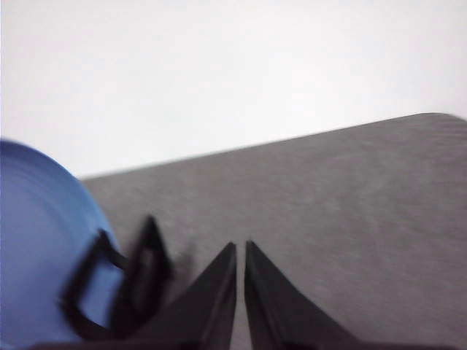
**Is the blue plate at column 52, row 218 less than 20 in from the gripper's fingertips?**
Yes

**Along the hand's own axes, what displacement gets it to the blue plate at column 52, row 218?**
Left: 7.7 in, down: 3.8 in, forward: 7.9 in

